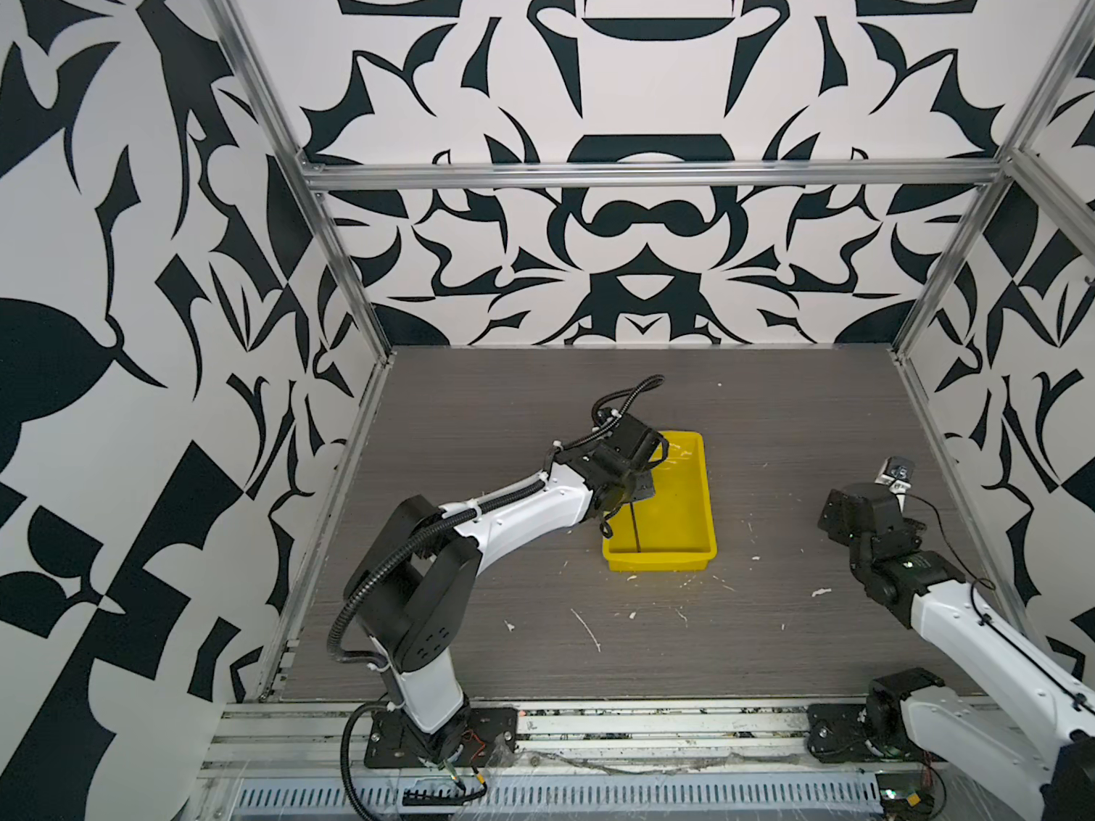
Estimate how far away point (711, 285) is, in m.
1.160
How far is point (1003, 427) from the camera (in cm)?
96.1
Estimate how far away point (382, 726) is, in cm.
75.5
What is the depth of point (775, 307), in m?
1.207
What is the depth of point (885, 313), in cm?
121.5
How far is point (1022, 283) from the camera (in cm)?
92.1
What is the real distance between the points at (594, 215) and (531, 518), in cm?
68.3
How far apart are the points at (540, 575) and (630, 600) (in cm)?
15.6
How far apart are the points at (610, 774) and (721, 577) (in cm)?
32.5
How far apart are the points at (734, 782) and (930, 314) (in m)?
0.973
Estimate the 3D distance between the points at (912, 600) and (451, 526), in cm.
48.1
